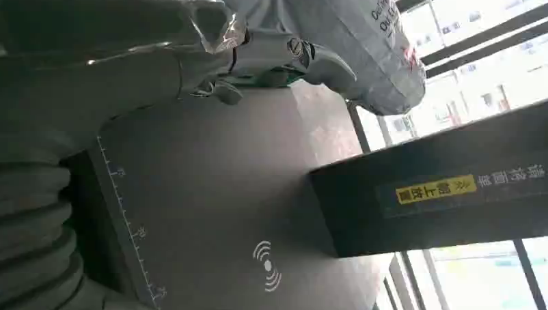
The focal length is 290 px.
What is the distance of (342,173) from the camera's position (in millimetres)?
413

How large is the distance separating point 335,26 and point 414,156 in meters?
0.22

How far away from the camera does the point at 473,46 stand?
221.5cm

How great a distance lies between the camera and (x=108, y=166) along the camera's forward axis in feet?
0.68

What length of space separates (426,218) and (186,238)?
28.5cm

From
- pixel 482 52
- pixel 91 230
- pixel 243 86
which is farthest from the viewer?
pixel 482 52

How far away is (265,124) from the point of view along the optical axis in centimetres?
41.8

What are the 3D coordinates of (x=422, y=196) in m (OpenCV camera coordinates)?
(0.184, 0.051, 0.356)

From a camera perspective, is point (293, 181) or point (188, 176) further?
point (293, 181)

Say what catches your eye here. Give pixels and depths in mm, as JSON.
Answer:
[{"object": "plate", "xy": [225, 194], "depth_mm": 308}, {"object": "boxed parcel", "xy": [369, 44], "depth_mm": 202}, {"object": "post", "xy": [451, 187], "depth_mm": 338}]

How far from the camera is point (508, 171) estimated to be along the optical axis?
0.31 meters

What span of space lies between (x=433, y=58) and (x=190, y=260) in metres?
2.73

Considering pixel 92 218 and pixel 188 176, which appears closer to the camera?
pixel 92 218

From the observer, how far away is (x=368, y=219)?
0.40 meters

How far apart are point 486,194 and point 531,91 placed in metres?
2.65

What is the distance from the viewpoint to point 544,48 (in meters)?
2.11

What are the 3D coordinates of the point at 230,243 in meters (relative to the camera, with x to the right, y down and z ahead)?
(-0.043, 0.088, 0.291)

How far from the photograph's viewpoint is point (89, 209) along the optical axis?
194 mm
